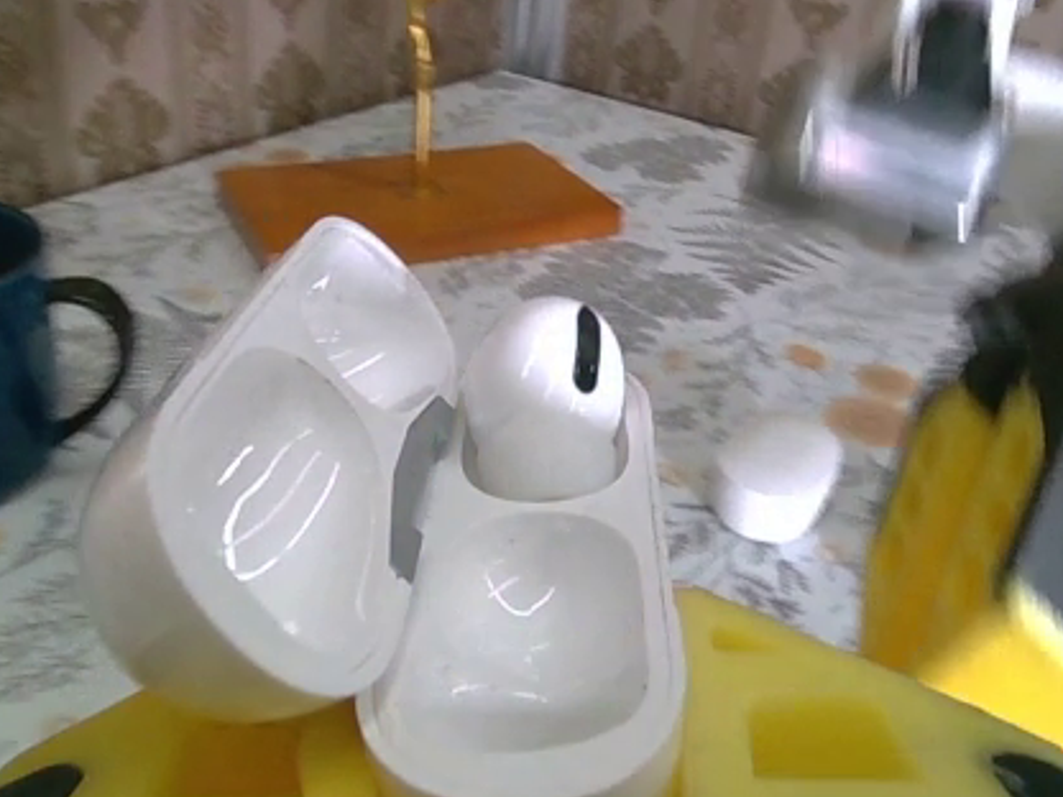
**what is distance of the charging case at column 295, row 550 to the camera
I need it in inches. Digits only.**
2.5

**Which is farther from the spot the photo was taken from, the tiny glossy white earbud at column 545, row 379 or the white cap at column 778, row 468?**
white cap

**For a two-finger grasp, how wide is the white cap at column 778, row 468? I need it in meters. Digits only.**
0.040

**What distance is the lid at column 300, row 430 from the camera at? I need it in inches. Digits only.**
2.8

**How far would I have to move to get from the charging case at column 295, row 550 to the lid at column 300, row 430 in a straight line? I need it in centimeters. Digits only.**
1.1

